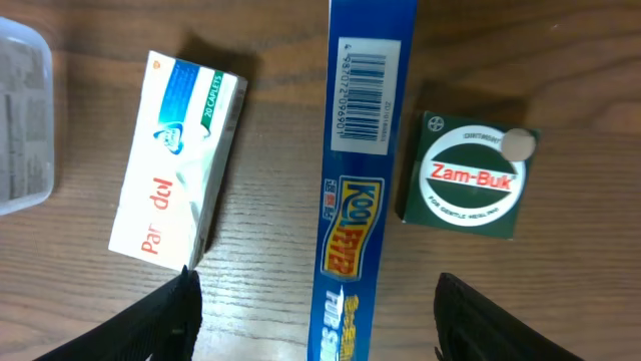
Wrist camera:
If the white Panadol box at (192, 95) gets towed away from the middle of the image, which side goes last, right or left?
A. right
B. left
A.
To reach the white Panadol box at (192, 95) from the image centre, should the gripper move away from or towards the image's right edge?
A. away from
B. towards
A.
